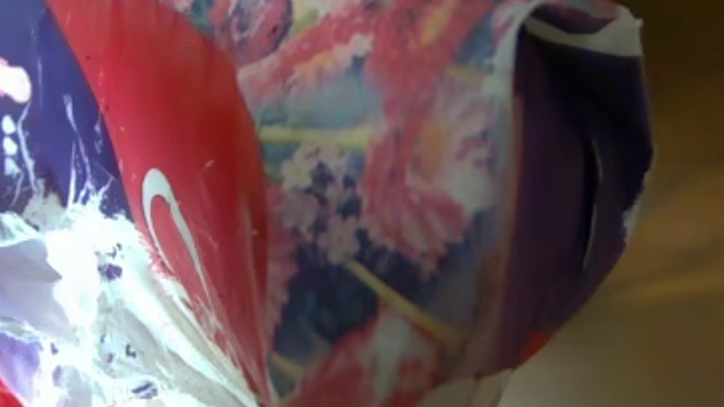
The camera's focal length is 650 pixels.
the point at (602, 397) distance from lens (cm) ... 18.9
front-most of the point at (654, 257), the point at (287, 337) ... point at (287, 337)
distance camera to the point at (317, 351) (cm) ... 6.1
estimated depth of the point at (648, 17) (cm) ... 18.4
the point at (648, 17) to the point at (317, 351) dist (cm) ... 16.3
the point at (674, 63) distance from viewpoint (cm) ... 18.3
